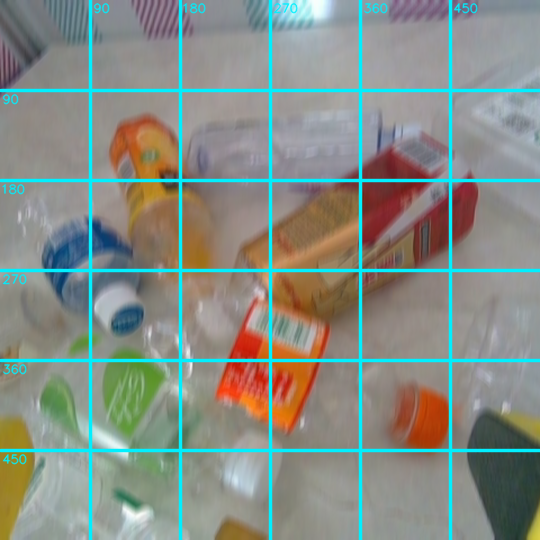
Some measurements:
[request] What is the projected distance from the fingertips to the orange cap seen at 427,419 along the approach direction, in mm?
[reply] 93
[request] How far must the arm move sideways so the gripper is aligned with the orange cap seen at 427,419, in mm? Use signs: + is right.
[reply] +88
